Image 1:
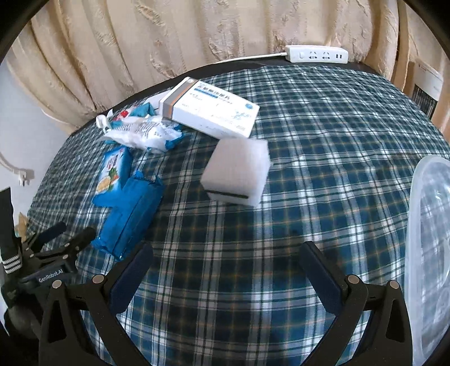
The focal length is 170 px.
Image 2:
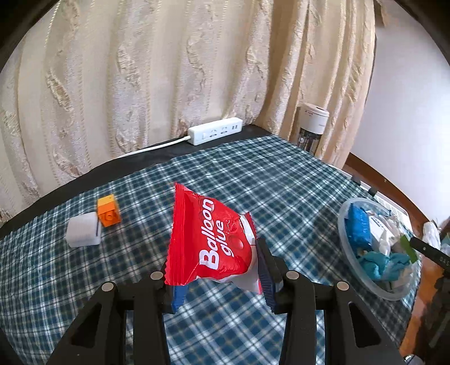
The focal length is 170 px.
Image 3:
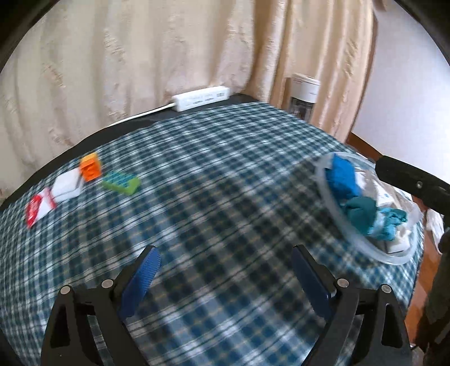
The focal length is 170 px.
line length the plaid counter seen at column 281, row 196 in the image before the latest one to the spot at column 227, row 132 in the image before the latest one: 28.2 centimeters
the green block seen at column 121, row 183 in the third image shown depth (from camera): 21.5 centimeters
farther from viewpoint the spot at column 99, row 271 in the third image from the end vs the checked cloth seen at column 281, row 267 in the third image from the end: the spot at column 99, row 271 in the third image from the end
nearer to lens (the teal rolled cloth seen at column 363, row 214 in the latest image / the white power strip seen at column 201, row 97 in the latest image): the teal rolled cloth
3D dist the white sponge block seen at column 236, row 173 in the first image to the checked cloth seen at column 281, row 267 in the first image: 7.6 centimeters
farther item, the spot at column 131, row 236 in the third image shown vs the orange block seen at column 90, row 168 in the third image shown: the orange block seen at column 90, row 168 in the third image shown
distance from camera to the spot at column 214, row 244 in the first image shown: 13.2 centimeters
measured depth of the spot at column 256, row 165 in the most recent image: 26.8 centimeters
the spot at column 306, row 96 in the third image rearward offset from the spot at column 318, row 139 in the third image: 16.9 centimeters
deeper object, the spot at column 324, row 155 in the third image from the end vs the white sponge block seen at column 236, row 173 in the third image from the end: the spot at column 324, row 155 in the third image from the end
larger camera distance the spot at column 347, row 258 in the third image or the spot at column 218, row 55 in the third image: the spot at column 218, row 55 in the third image
